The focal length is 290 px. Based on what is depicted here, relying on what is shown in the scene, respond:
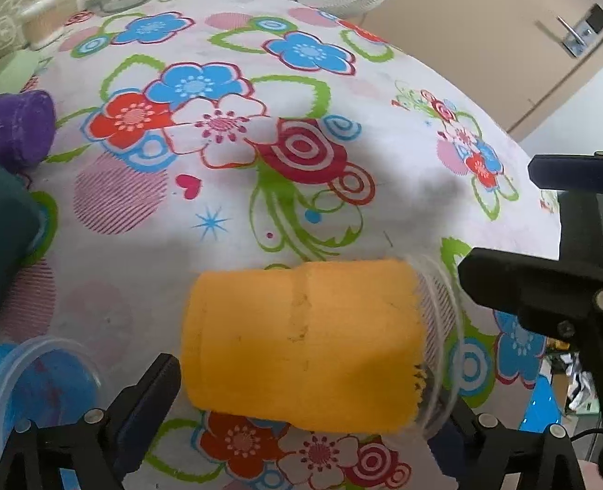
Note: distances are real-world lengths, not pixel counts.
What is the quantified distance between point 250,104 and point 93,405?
0.21 meters

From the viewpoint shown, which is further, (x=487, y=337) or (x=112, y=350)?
(x=487, y=337)

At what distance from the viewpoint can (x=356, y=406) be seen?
0.07m

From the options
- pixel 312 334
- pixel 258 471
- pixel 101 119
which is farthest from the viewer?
pixel 101 119

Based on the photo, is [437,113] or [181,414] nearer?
[181,414]

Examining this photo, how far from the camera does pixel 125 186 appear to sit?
142 mm

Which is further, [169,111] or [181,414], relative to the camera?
[169,111]

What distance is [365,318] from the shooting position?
7.5 cm

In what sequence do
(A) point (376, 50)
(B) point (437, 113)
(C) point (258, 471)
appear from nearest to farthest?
1. (C) point (258, 471)
2. (B) point (437, 113)
3. (A) point (376, 50)

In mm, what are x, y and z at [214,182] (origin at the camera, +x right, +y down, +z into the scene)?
(-48, -36, 153)

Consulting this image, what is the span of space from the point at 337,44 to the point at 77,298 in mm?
309

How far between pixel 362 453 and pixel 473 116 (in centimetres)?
32.7

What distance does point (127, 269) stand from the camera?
0.13m

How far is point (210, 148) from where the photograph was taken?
6.34 inches

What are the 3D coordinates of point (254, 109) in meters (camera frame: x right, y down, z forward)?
(-0.031, -0.095, 0.180)

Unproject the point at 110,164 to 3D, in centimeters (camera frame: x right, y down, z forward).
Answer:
(-11.7, -5.4, 14.4)

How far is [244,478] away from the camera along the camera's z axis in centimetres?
10.2

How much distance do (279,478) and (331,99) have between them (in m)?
0.25

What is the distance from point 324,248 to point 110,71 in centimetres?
24.0

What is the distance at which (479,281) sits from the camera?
2.81 inches

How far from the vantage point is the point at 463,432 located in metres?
0.06

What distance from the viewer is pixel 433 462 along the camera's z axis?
12.1 centimetres

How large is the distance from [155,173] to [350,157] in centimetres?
12.1
